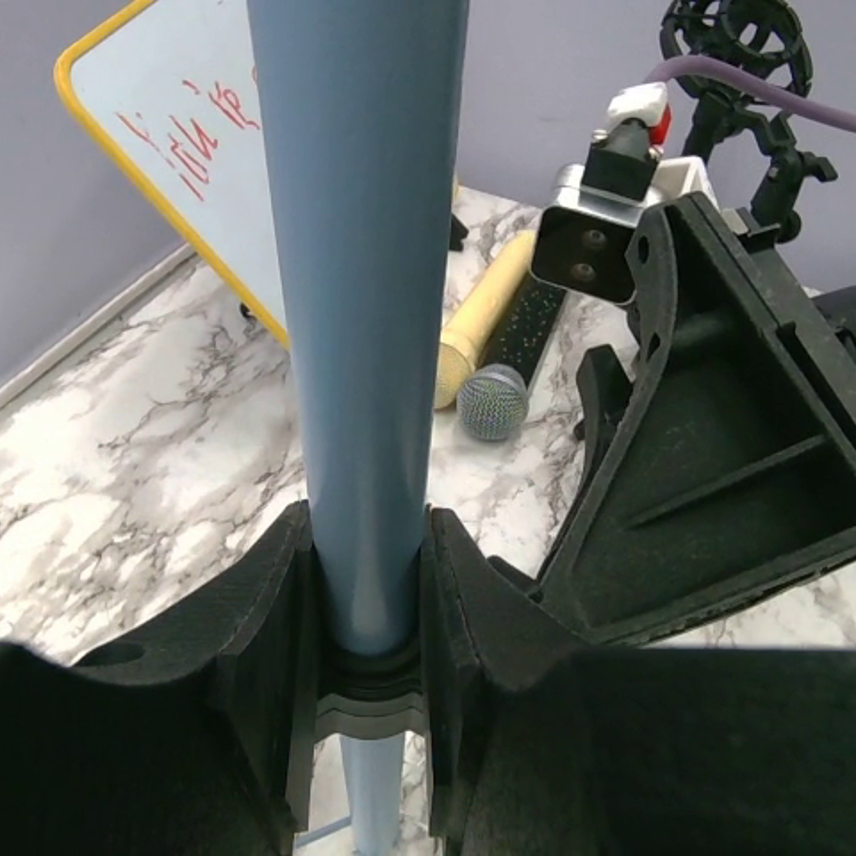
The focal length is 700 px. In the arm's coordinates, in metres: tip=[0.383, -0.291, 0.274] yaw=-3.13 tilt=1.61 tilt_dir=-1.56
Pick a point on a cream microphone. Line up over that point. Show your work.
Cream microphone: at (477, 316)
Going straight down, the gripper lands at: (374, 831)
Error right in the image ≈ 0.071 m
Error up in the image ≈ 0.349 m
Image right, in the arm's axes = (cos(yaw), sin(yaw)) = (cos(-3.13), sin(-3.13)) = (-1.000, -0.012)
Image up, in the arm's axes = (-sin(yaw), cos(yaw)) = (0.012, -1.000)
Move = error right · image right + error up · image up = 0.071 · (-1.000, -0.012) + 0.349 · (0.012, -1.000) = (-0.067, -0.350) m
Target = tip + move = (0.383, -0.291) + (-0.067, -0.350) = (0.316, -0.641) m
Length of the move = √((-0.067)² + (-0.350)²) = 0.356 m
Already lined up (within 0.02 m)? 0.356 ≥ 0.02, so no
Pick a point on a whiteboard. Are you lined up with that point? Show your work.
Whiteboard: at (159, 84)
Going straight down, the gripper lands at: (374, 831)
Error right in the image ≈ -0.132 m
Error up in the image ≈ 0.332 m
Image right, in the arm's axes = (cos(yaw), sin(yaw)) = (cos(-3.13), sin(-3.13)) = (-1.000, -0.012)
Image up, in the arm's axes = (-sin(yaw), cos(yaw)) = (0.012, -1.000)
Move = error right · image right + error up · image up = -0.132 · (-1.000, -0.012) + 0.332 · (0.012, -1.000) = (0.136, -0.330) m
Target = tip + move = (0.383, -0.291) + (0.136, -0.330) = (0.519, -0.621) m
Length of the move = √(0.136² + (-0.330)²) = 0.357 m
Lined up (within 0.02 m)? 0.357 ≥ 0.02, so no
